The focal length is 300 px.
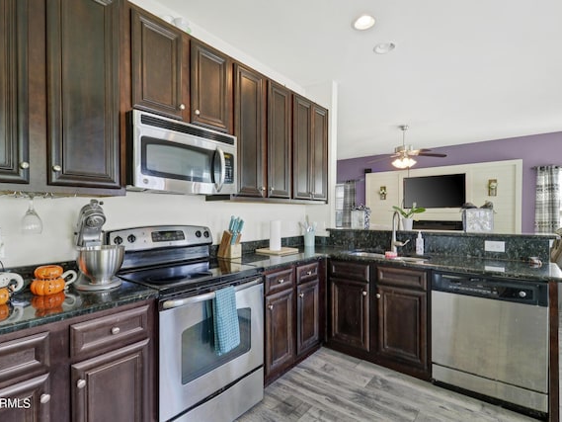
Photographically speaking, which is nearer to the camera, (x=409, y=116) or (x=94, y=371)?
(x=94, y=371)

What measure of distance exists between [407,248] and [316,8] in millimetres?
2171

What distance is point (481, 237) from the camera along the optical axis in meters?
2.57

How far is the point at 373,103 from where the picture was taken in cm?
426

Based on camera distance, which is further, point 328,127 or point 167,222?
point 328,127

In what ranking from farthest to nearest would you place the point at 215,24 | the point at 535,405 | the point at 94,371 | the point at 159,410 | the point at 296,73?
1. the point at 296,73
2. the point at 215,24
3. the point at 535,405
4. the point at 159,410
5. the point at 94,371

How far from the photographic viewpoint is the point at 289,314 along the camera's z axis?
2352 millimetres

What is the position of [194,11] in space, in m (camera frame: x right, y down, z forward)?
(-0.66, -1.50, 2.25)

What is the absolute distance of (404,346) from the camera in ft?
7.86

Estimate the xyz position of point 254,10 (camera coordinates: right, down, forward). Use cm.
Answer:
(-20, -148, 223)

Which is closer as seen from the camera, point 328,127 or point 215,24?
point 215,24

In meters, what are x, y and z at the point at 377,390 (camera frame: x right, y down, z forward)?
(0.70, 1.30, 2.21)

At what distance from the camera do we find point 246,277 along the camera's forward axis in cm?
193

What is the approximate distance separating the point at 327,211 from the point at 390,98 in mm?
1877

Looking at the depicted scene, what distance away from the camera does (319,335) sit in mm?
2742

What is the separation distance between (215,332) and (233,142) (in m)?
1.27

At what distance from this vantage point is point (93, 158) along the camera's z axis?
57.3 inches

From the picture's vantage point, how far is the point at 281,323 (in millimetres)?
2265

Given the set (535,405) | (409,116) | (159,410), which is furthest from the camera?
(409,116)

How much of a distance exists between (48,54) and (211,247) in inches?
62.9

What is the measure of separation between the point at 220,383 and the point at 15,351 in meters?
1.06

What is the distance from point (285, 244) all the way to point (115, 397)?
7.03 ft

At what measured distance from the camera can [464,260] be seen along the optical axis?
2469mm
